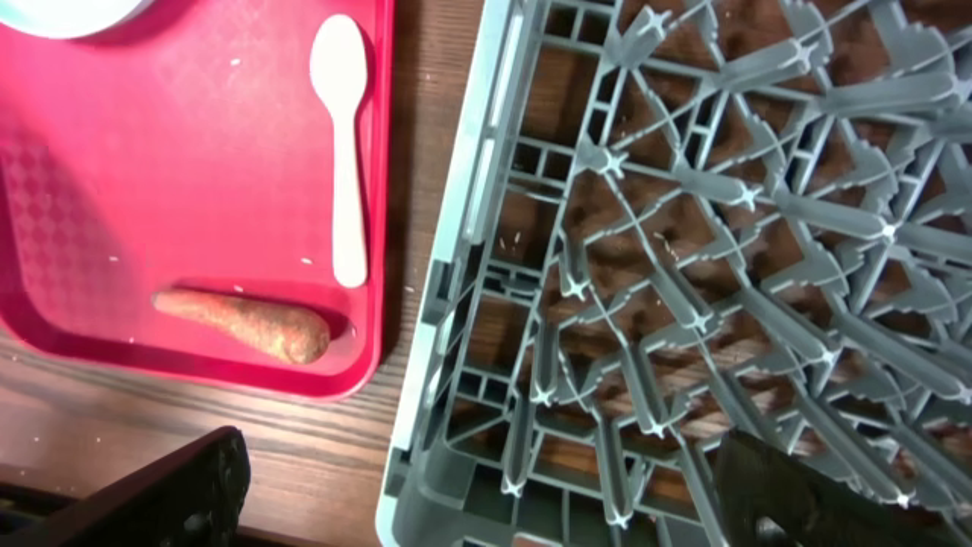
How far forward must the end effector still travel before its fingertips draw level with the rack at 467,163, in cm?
12.1 cm ahead.
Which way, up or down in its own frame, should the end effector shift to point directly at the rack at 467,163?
You'd move up.
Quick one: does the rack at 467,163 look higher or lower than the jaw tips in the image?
In the image, the rack at 467,163 appears higher than the jaw tips.
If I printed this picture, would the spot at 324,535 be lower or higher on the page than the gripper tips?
In the picture, the spot at 324,535 appears lower than the gripper tips.
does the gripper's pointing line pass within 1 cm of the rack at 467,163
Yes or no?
No
